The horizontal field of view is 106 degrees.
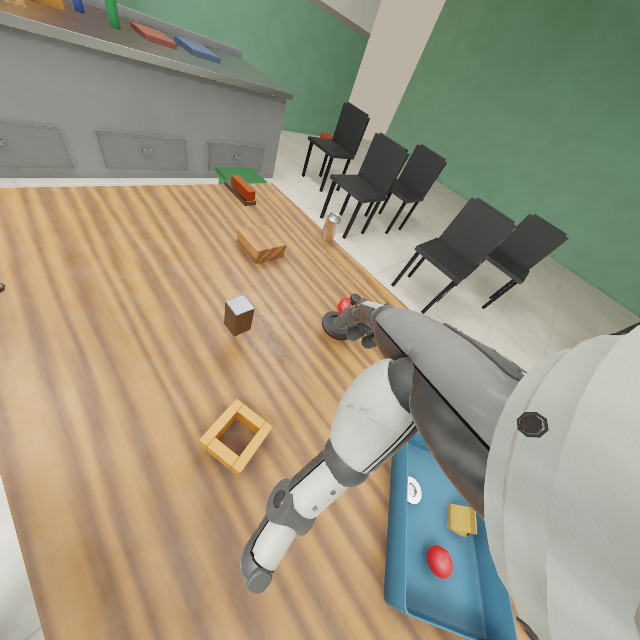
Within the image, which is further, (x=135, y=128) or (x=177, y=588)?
(x=135, y=128)

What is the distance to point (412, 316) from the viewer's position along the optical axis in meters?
0.094

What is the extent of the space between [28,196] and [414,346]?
1.177 metres

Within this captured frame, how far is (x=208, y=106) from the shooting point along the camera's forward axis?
2099mm

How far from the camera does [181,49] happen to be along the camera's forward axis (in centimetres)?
200.7

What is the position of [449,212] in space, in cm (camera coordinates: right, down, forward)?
(262.6, -218.0, 480.3)

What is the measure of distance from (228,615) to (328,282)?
2.799 ft

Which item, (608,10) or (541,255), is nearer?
(541,255)

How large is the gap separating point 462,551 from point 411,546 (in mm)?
129

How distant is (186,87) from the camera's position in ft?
6.295

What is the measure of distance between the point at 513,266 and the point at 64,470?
3.477m

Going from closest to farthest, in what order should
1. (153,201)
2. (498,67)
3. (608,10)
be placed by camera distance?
1. (153,201)
2. (608,10)
3. (498,67)

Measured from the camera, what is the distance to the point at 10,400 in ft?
1.410

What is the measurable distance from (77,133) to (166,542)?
2643 millimetres

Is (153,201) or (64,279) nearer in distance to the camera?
(64,279)

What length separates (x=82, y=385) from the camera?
18.82 inches

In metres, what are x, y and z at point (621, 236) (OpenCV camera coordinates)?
(5.736, -1.589, 4.506)

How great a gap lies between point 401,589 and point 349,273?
0.909 meters

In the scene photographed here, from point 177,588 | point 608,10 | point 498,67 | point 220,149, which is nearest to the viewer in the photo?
point 177,588

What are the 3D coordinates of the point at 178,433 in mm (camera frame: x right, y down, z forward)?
(-288, 231, 482)

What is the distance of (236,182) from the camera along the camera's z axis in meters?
1.070

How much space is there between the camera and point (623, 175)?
4.242 metres

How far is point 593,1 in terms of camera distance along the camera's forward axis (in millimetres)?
3834
